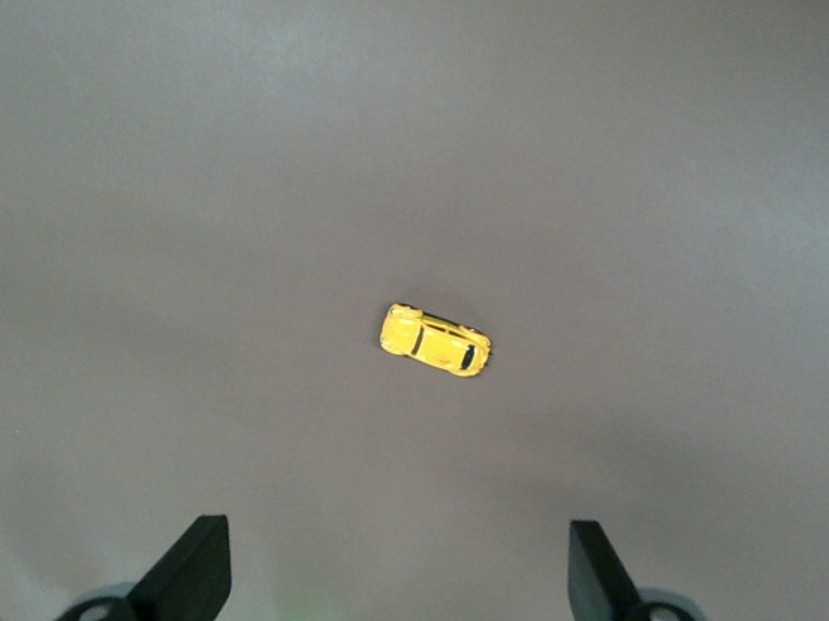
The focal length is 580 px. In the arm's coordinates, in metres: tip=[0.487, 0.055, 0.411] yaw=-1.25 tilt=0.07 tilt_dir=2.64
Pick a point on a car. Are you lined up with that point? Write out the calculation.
Car: at (416, 334)
Going straight down, the gripper lands at: (449, 312)
Gap right in the image ≈ -0.030 m
Gap up in the image ≈ -0.016 m
Image right, in the arm's axes = (cos(yaw), sin(yaw)) = (cos(-1.25), sin(-1.25)) = (0.315, -0.949)
Image up, in the arm's axes = (-sin(yaw), cos(yaw)) = (0.949, 0.315)
Move = gap right × image right + gap up × image up = -0.030 × (0.315, -0.949) + (-0.016) × (0.949, 0.315) = (-0.025, 0.023) m
Goal = tip + move = (0.487, 0.055) + (-0.025, 0.023) = (0.462, 0.078) m
Length of the move = √((-0.025)² + 0.023²) = 0.034 m
Lined up (within 0.02 m)? 0.034 ≥ 0.02, so no
